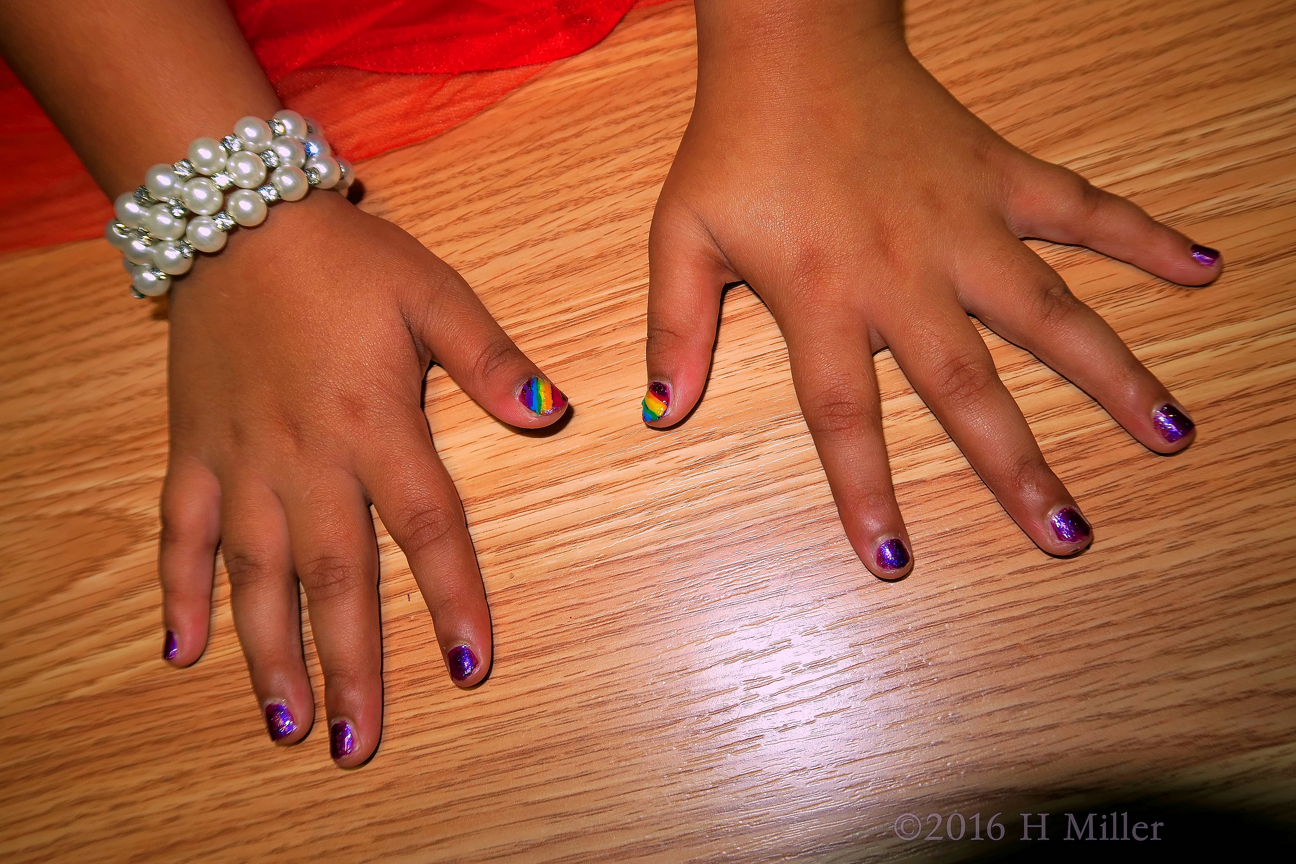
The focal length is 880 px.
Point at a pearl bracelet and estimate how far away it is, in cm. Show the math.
Location: (205, 201)
Endpoints: (122, 250), (319, 136)
Size in the image = √((319 - 122)² + (250 - 136)²) = 228 px
Actual size ≈ 5.2 cm
Distance from the camera = focal length × actual size / size in the image = 880 × 5.2 / 228 = 20.1 cm
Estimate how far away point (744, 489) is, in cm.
18.9
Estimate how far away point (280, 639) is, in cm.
19.3
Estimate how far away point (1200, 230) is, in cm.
19.1
